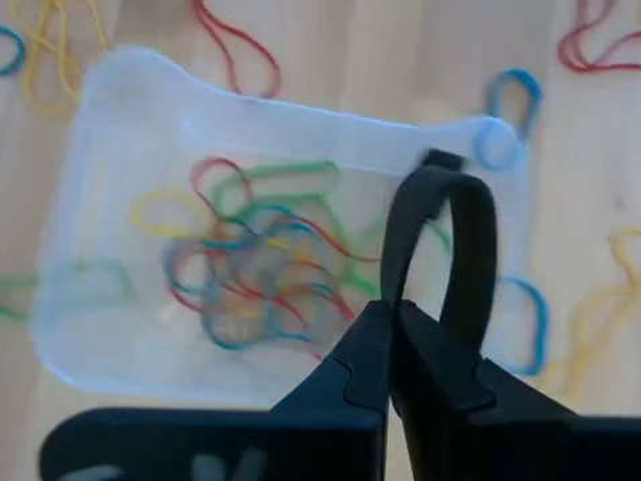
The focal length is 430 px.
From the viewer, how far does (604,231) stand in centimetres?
28.7

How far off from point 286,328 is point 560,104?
9.43 inches

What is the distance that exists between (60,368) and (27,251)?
0.066m

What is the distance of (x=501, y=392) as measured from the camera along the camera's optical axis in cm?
6.1

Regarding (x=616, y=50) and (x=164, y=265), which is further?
(x=616, y=50)

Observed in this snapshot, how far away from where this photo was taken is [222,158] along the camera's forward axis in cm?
25.9

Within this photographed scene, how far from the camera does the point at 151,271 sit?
0.246 m

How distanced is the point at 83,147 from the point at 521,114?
0.906 feet

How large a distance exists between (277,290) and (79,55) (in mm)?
179

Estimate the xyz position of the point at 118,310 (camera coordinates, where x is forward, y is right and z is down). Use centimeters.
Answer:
(24.3, -11.2, 3.9)

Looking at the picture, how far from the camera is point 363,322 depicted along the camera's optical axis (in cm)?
9.0

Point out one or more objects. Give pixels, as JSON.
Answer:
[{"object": "black rubber band", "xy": [444, 253]}, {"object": "blue band", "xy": [514, 100]}]

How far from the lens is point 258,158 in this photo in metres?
0.262

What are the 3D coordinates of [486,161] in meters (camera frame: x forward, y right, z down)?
(0.281, 0.110, -0.052)

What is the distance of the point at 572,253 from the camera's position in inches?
11.09

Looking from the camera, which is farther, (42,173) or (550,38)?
(550,38)

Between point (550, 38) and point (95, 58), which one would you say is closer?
point (95, 58)

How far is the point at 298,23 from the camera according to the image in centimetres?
27.6
